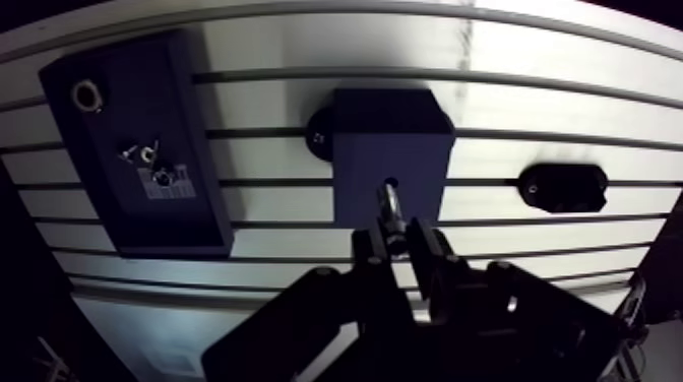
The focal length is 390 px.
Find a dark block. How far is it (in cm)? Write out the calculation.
Pixel: (394, 135)
Edge pixels: (333, 158), (448, 158)
Apparent size = 448 - 333 = 115 px
Actual size: about 7.2 cm
Depth = focal length * actual size / apparent size = 390 * 7.2 / 115 = 24.4 cm
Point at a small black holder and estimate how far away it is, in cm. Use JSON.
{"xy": [560, 187], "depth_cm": 30.7}
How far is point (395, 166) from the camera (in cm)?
24.2
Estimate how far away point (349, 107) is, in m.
0.257
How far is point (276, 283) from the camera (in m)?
0.425
